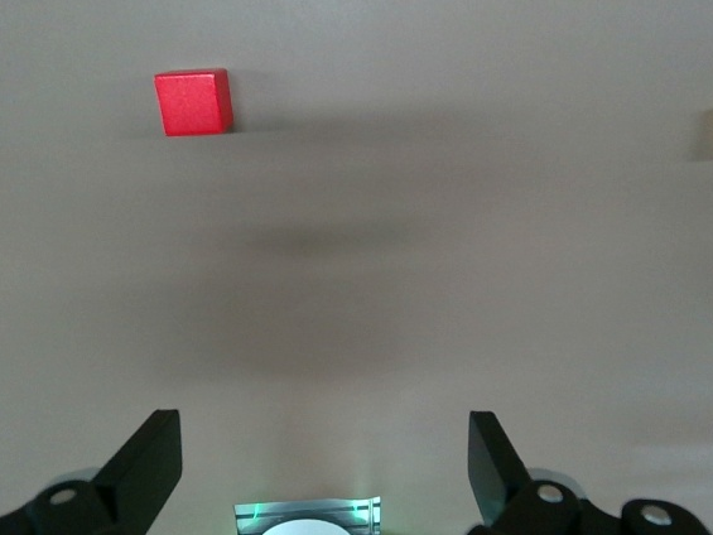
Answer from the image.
**How far must I push the gripper forward so the fingertips line up with the small deep red matte cube @ (192, 96), in centimeters? No need to be exact.**
Roughly 24 cm.

**How far does the small deep red matte cube @ (192, 96) sit to either side of the jaws, in centimeters? No need to be exact.**
Left 12 cm.

